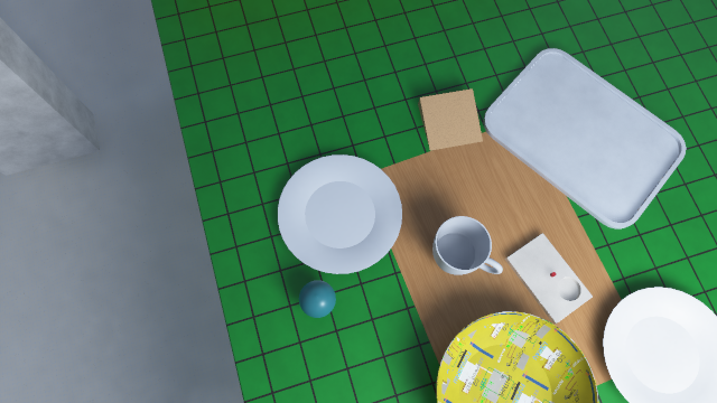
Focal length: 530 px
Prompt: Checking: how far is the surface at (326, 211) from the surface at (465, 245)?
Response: 0.236 m.

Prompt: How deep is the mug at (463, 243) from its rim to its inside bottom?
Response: 0.067 m.

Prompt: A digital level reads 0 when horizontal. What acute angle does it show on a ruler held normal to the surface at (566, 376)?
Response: 47°.

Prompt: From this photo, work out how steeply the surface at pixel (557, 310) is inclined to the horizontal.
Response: 1°.

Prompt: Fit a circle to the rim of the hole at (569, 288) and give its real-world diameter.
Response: 0.038 m.

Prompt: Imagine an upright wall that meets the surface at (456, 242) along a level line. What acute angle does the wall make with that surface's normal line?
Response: 0°.

